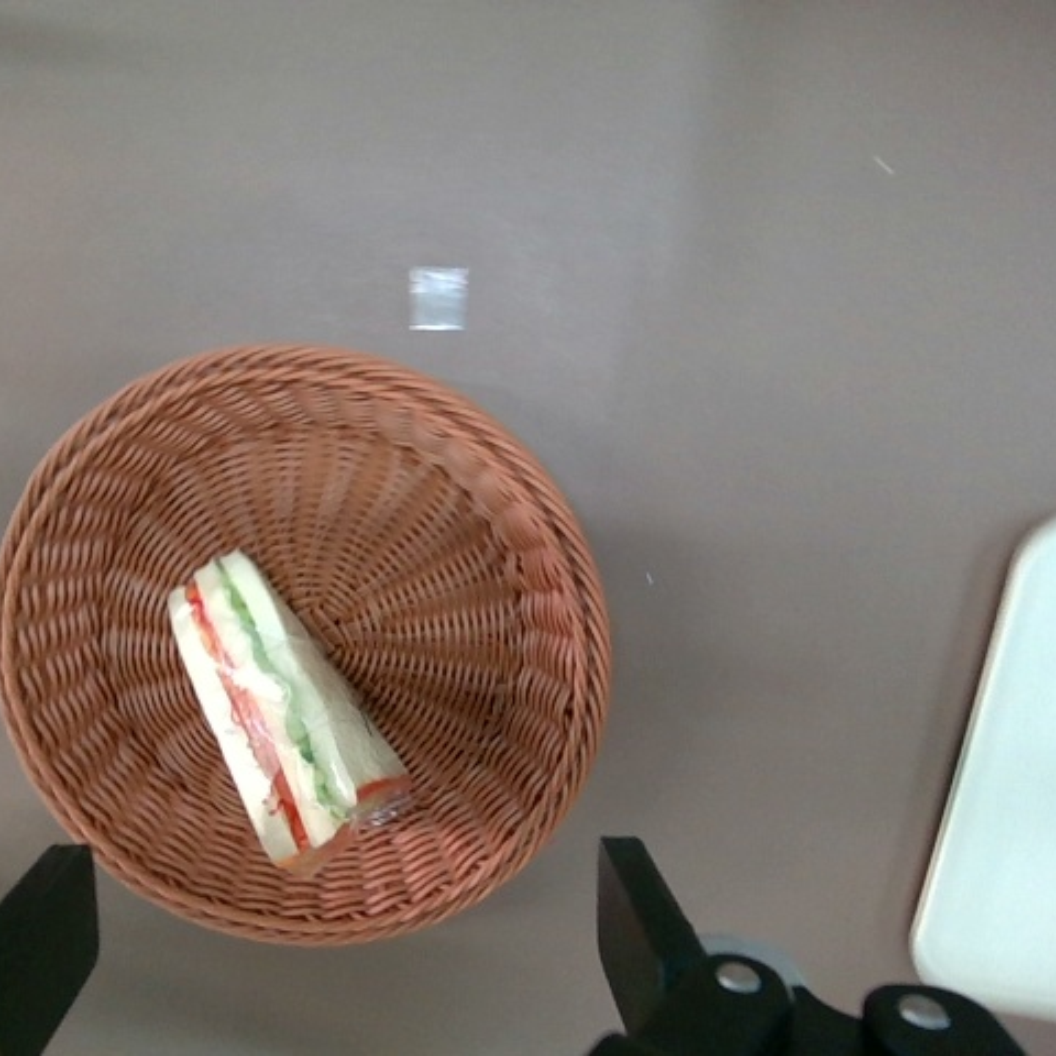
open gripper how much for the sandwich? Tell me briefly. For the sandwich, the width is 0.062 m.
what is distance of the basket to the camera
Tell me briefly. The basket is at a depth of 0.416 m.
Between the tray and the sandwich, which is at greater depth? Use a full sentence. Out of the tray and the sandwich, the one further from the camera is the tray.
